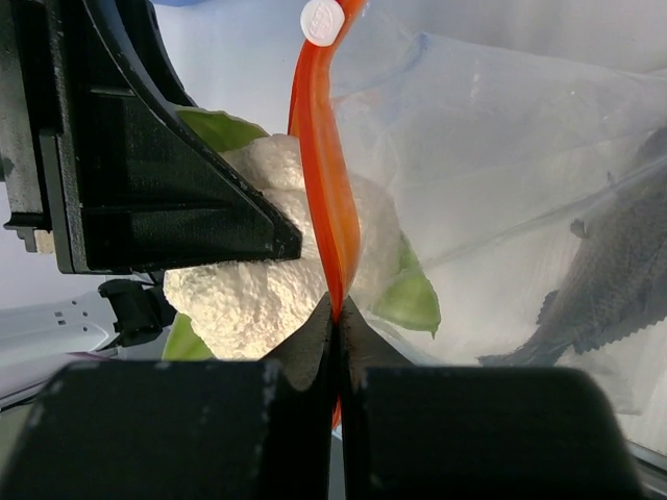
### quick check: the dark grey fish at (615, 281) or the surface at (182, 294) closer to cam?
surface at (182, 294)

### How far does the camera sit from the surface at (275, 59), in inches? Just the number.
17.2

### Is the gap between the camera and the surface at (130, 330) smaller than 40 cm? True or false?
False

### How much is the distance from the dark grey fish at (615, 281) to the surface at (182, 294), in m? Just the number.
0.288

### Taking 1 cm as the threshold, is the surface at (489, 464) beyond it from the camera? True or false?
True

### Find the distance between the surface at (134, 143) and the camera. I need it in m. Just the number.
0.138

